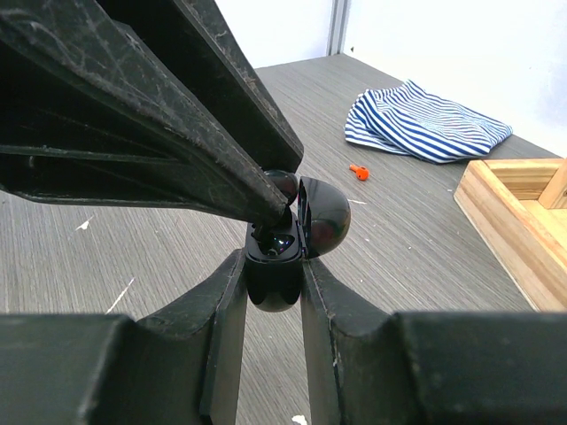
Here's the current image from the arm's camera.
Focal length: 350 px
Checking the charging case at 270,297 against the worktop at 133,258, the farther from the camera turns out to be the worktop.
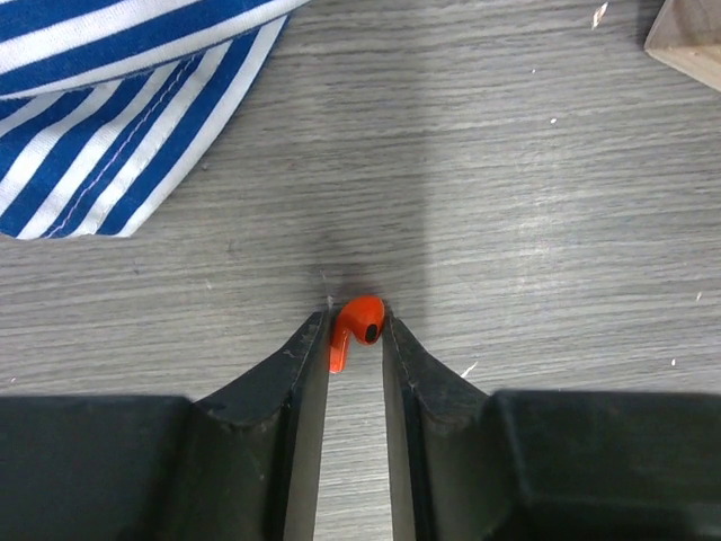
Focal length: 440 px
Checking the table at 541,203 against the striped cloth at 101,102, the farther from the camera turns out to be the table.
